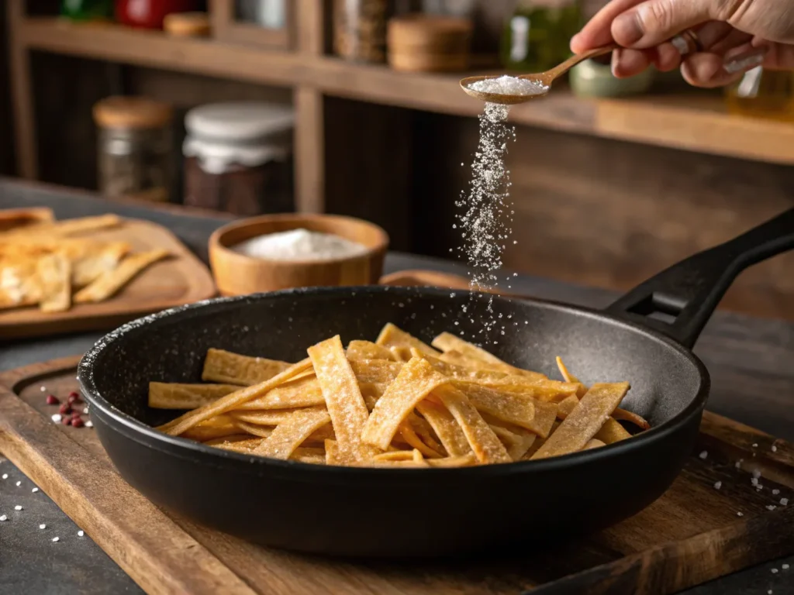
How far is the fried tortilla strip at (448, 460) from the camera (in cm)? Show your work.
Opposite edges: (428, 465), (476, 459)
True size ≈ 2.0 cm
Size in the image = √((476 - 428)² + (465 - 459)²) = 48 px
Focal length ≈ 1610 px
Distance from the camera = focal length × true size / size in the image = 1610 × 2.0 / 48 = 67.1 cm
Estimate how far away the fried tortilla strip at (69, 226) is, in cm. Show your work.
Opposite edges: (0, 237), (122, 218)
True size ≈ 8.6 cm
Size in the image = √((122 - 0)² + (237 - 218)²) = 123 px
Distance from the camera = focal length × true size / size in the image = 1610 × 8.6 / 123 = 112.6 cm
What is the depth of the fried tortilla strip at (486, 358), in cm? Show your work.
Opposite edges: (441, 333), (544, 379)
True size ≈ 5.6 cm
Size in the image = √((544 - 441)² + (379 - 333)²) = 113 px
Distance from the camera = focal length × true size / size in the image = 1610 × 5.6 / 113 = 79.8 cm
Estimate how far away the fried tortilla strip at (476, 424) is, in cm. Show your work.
Opposite edges: (441, 384), (498, 463)
True size ≈ 4.1 cm
Size in the image = √((498 - 441)² + (463 - 384)²) = 97 px
Distance from the camera = focal length × true size / size in the image = 1610 × 4.1 / 97 = 68.1 cm
